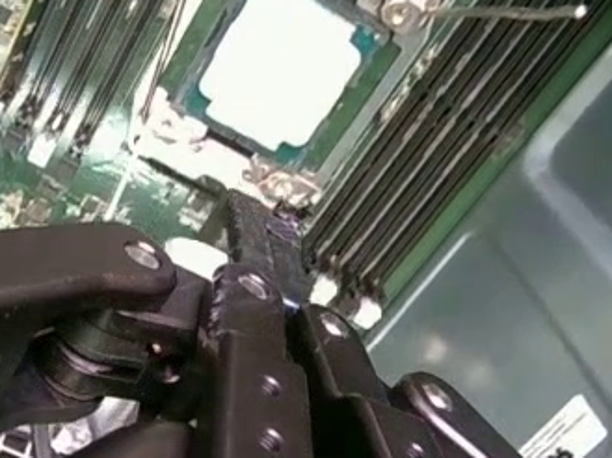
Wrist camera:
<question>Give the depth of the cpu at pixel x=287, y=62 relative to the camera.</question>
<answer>24.6 cm</answer>
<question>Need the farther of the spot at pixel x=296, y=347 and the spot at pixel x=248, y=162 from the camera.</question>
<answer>the spot at pixel x=248, y=162</answer>
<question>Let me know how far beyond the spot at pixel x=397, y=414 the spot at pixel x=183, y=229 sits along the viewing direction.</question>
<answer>17.6 cm</answer>
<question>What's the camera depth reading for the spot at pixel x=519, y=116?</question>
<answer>27.1 cm</answer>
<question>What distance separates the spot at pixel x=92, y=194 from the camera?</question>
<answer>26.9 cm</answer>
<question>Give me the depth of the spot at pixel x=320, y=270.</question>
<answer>28.2 cm</answer>
